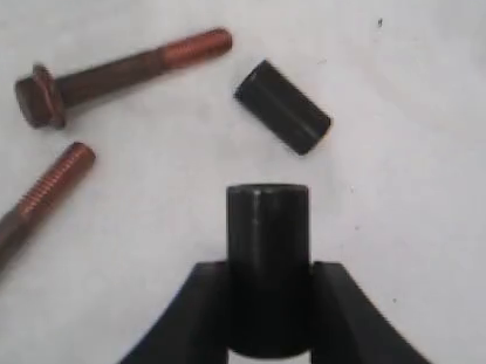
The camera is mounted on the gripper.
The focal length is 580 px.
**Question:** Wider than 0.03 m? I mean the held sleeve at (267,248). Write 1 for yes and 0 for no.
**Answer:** 0

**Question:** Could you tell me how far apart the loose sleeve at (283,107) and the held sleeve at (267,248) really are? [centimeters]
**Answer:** About 11.3 cm.

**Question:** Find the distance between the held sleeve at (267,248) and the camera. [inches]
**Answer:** About 4.2 in from the camera.

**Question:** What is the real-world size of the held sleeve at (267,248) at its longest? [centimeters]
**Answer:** Roughly 3.2 cm.

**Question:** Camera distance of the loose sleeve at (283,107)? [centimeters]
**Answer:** Looks like 21.3 cm.

